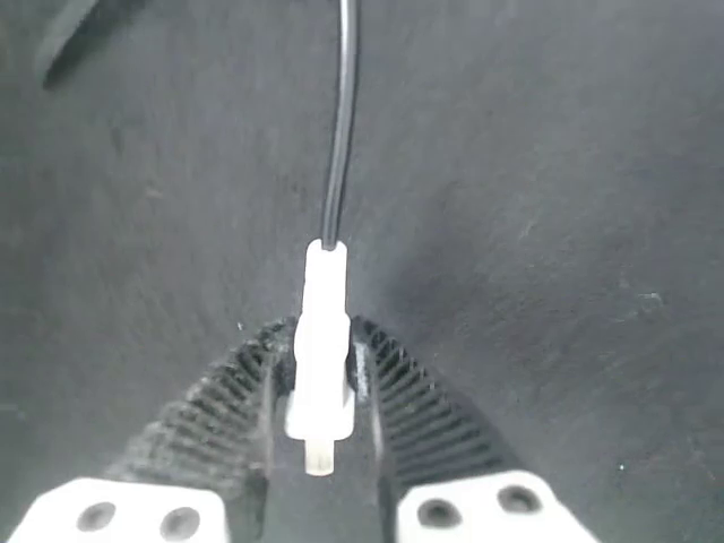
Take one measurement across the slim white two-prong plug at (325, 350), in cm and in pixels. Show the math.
Physical size: about 5.6 cm
Opposite edges: (315, 475), (334, 247)
Size in pixels = sqrt((334 - 315)^2 + (475 - 247)^2) = 229 px
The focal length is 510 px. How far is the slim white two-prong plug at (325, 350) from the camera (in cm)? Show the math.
Distance from the camera = focal length * physical size / size in pixels = 510 * 5.6 / 229 = 12.5 cm
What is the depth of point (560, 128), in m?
0.15
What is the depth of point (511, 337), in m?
0.17
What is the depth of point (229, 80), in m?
0.15
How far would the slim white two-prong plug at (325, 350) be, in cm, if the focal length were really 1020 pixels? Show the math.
Distance from the camera = focal length * physical size / size in pixels = 1020 * 5.6 / 229 = 24.9 cm
